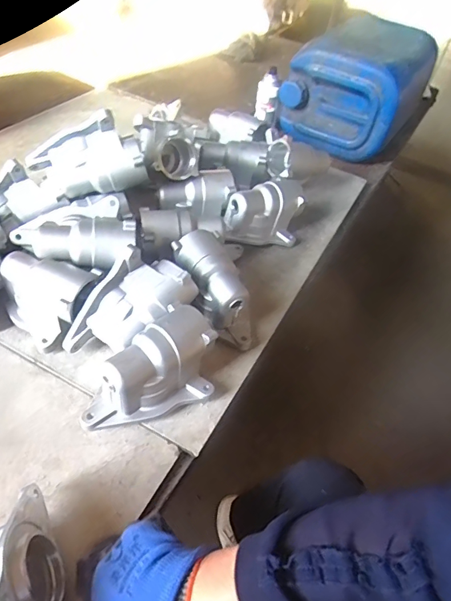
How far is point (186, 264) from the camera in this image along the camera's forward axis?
2.122ft

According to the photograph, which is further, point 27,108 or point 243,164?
point 27,108

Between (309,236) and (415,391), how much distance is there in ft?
1.73

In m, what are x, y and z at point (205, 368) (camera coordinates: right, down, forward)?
(-0.030, 0.100, 0.637)

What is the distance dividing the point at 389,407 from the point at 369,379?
87 millimetres

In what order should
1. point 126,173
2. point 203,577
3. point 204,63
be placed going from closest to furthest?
point 203,577
point 126,173
point 204,63

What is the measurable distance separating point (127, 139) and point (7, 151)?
41.8 cm

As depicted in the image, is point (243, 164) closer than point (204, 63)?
Yes

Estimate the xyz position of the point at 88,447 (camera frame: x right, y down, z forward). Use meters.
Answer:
(-0.165, 0.178, 0.524)

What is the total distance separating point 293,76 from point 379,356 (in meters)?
0.74

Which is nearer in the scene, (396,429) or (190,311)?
(190,311)

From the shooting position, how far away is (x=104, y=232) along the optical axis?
622 mm

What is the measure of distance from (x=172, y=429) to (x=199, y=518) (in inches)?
18.21

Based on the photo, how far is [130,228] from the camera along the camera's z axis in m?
0.62

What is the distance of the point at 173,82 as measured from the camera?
1.28m

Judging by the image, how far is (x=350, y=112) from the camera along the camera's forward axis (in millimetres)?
1016

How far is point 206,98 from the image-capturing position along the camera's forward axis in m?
1.29

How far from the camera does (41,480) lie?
0.49 m

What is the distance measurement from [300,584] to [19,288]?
1.634 feet

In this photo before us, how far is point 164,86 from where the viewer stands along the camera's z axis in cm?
126.7

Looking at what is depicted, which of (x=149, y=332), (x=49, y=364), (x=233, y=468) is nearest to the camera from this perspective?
(x=149, y=332)

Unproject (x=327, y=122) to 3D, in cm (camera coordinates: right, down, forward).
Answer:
(25.0, -43.3, 106.4)

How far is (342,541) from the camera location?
0.31 meters
